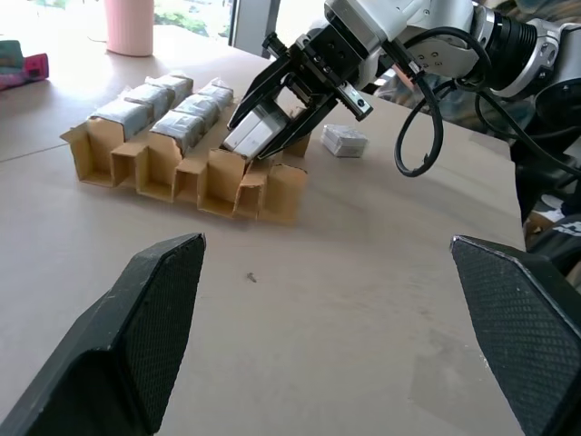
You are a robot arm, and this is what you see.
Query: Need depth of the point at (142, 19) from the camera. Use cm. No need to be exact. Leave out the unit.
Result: 53
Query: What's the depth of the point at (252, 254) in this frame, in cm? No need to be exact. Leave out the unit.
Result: 24
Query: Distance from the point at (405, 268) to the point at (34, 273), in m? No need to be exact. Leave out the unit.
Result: 0.24
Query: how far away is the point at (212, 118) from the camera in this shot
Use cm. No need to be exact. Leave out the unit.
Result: 31
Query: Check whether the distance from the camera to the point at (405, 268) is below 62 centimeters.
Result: yes
